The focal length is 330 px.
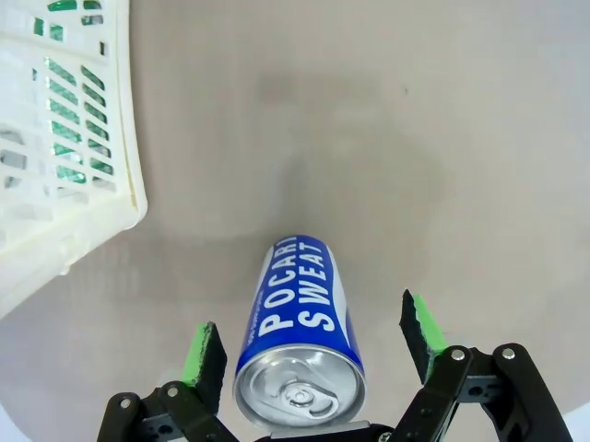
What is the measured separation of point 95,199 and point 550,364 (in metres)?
0.459

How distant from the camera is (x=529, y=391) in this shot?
0.235ft

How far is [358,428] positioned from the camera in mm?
78

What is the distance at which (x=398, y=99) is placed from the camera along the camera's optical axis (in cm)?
21.0

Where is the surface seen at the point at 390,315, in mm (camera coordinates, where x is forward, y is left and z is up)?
(256, -77, -72)

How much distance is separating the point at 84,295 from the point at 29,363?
170 millimetres

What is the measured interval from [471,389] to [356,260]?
0.155 meters

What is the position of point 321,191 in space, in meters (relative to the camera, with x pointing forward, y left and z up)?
(0.228, -0.018, 0.024)

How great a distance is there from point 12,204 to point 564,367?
0.511m

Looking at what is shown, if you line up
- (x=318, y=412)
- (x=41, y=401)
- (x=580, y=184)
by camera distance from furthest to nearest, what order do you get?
(x=41, y=401) > (x=580, y=184) > (x=318, y=412)

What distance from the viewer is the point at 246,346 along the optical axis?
0.118 meters

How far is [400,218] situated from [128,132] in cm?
20.2

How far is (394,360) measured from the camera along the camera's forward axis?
0.269 metres

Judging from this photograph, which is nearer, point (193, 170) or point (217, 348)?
point (217, 348)

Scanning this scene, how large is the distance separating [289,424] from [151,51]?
0.239m

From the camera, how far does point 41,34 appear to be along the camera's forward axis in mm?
109

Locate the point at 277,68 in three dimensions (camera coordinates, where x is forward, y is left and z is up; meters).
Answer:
(0.205, 0.012, 0.104)

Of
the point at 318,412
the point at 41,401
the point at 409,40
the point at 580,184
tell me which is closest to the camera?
the point at 318,412

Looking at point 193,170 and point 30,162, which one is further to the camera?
point 193,170

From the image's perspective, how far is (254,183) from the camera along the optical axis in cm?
22.7

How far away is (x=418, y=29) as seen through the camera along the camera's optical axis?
0.638ft

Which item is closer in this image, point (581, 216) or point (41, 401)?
point (581, 216)

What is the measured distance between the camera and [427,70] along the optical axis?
20.3 centimetres
